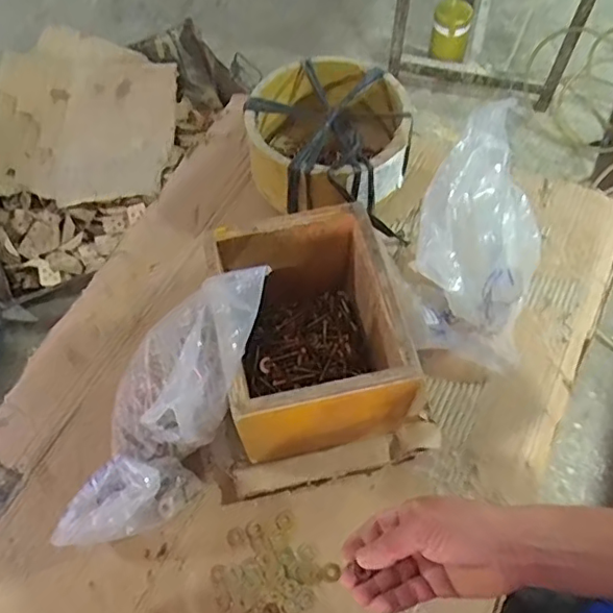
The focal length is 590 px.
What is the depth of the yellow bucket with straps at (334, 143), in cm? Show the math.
Edges: (377, 66), (378, 230)
True size ~ 22.3 cm
Size in the image = sqrt((378 - 377)**2 + (230 - 66)**2) = 164 px
Distance = focal length * true size / size in the image = 590 * 22.3 / 164 = 80.2 cm
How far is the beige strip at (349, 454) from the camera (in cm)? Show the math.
Edges: (234, 488), (440, 432)
True size ~ 23.9 cm
Size in the image = sqrt((440 - 234)**2 + (488 - 432)**2) = 213 px
Distance = focal length * true size / size in the image = 590 * 23.9 / 213 = 66.2 cm
